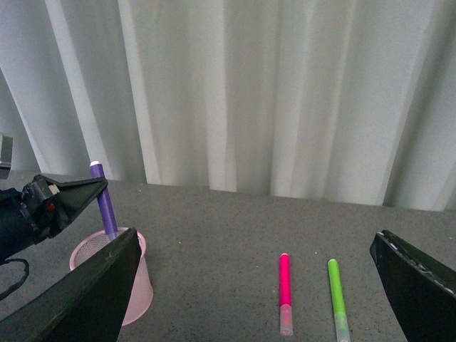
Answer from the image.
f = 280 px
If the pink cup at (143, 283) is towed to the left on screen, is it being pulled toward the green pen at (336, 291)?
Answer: no
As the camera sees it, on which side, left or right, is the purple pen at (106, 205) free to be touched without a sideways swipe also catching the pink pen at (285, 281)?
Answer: left
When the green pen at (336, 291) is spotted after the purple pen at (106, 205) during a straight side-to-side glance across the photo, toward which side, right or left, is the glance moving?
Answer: right
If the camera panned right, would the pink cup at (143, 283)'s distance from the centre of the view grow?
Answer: yes
